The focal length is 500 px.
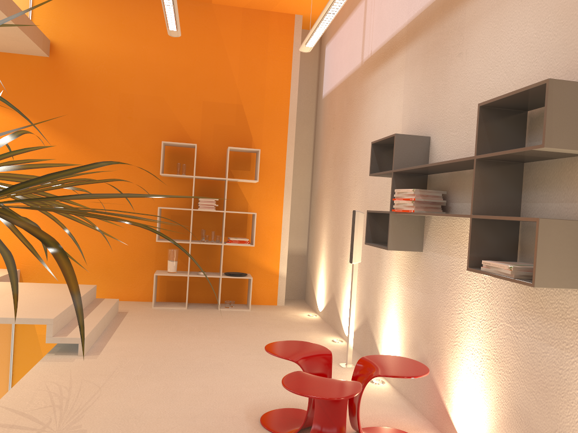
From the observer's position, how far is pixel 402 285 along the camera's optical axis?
3.72m

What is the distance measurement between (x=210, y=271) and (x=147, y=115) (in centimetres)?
213

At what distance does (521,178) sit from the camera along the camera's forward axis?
2.39m

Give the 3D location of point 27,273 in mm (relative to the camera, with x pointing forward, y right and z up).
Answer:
(6100, -3188, -691)

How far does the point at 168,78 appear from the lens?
6326 mm

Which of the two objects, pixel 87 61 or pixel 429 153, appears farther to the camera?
pixel 87 61

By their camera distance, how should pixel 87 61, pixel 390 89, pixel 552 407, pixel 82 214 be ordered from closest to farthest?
pixel 82 214, pixel 552 407, pixel 390 89, pixel 87 61

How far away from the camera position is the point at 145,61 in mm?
6271

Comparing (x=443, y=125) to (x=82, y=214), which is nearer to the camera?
(x=82, y=214)

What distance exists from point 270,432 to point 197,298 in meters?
3.74

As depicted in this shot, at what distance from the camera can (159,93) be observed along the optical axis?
20.7ft

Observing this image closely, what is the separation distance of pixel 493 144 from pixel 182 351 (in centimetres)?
312

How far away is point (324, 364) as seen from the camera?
116 inches

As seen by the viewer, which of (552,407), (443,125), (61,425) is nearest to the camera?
(552,407)

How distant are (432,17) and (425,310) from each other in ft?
6.66

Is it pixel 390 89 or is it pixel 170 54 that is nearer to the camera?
pixel 390 89

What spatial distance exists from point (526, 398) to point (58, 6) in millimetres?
6399

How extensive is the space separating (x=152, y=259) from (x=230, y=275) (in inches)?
41.4

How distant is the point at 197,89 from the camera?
639 centimetres

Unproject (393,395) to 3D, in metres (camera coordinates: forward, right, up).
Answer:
(3.60, 0.75, -1.29)

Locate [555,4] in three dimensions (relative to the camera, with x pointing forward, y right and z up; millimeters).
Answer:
(2240, 1193, 948)

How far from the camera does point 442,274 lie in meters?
3.12

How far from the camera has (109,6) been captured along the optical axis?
618 cm
